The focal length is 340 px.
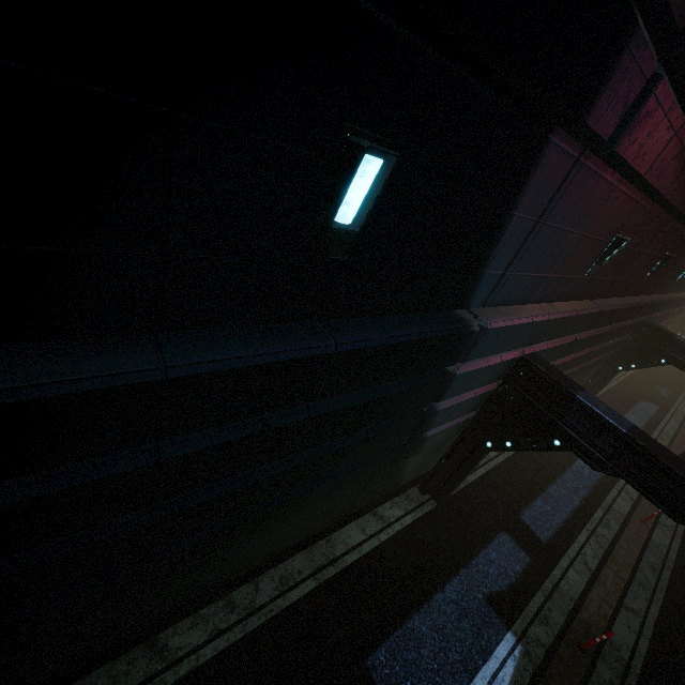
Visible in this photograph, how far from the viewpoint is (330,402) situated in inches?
157

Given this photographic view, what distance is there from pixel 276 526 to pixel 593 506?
11.4 metres

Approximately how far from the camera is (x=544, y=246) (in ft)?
16.2

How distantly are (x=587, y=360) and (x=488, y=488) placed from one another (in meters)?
6.35

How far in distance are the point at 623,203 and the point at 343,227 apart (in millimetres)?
5696

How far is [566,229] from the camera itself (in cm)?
501

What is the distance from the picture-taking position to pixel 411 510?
358 inches

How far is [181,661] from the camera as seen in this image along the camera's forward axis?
5.43 metres

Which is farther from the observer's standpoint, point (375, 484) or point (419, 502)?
point (419, 502)

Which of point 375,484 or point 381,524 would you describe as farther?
point 381,524

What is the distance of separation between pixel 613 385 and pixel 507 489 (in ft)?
50.1

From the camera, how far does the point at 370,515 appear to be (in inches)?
337

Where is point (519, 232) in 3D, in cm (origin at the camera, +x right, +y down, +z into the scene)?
(222, -137, 429)

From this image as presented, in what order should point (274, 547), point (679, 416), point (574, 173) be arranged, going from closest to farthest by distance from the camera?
1. point (574, 173)
2. point (274, 547)
3. point (679, 416)

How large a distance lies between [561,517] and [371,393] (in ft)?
33.5

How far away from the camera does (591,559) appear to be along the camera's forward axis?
32.1ft

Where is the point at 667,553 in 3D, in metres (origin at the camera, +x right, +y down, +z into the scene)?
(10.42, 6.78, 10.98)

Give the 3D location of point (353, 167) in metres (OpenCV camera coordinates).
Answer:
(0.07, -1.12, 2.20)

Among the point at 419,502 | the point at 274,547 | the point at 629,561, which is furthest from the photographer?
the point at 629,561

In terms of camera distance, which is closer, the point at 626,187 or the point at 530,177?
the point at 530,177

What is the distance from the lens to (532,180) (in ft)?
12.2

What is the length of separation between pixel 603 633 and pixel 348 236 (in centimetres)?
1126

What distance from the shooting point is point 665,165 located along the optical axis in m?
5.02
